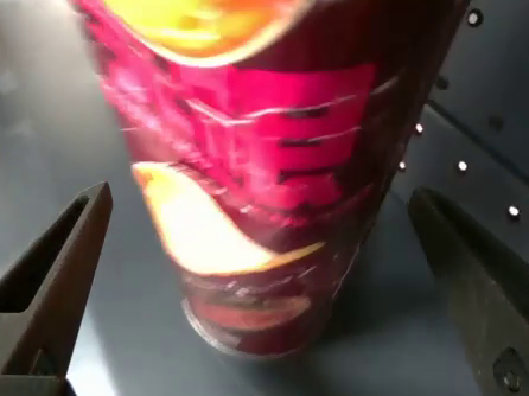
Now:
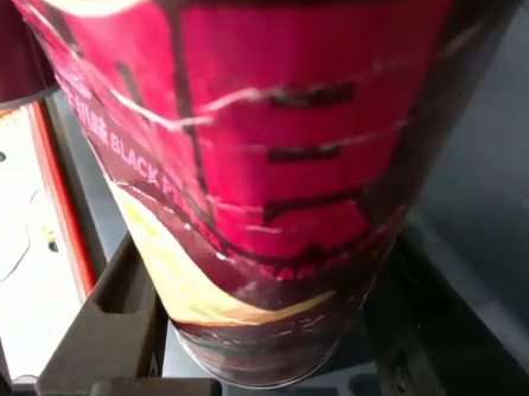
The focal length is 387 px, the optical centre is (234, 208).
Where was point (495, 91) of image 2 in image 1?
hidden
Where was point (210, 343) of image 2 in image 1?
on the gripper
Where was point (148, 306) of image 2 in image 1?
on the gripper
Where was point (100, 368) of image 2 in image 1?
on the gripper
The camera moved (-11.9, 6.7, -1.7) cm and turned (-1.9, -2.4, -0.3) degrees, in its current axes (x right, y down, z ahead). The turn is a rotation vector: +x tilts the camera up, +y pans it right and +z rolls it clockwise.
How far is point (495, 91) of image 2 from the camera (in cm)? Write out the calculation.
In image 1: hidden, so can't triangulate
Depth by eye ~ 22.4 cm
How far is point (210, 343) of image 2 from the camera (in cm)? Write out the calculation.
In image 1: it moves with the camera, so can't triangulate
Depth by eye ~ 8.9 cm
